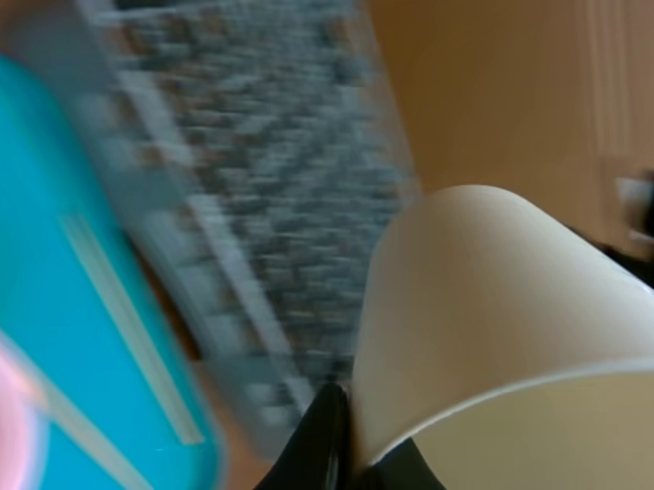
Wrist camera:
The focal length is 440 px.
> Is the spot at pixel (205,328) less than 40 inches away from where the picture was taken?
Yes
> Which is the closer of the two, the spot at pixel (406,330) or the spot at pixel (527,187)?
The spot at pixel (406,330)
> What is the depth separation between the spot at pixel (556,286) and the spot at pixel (108,206), the farther of the two? Use inches.
Approximately 11.5 inches
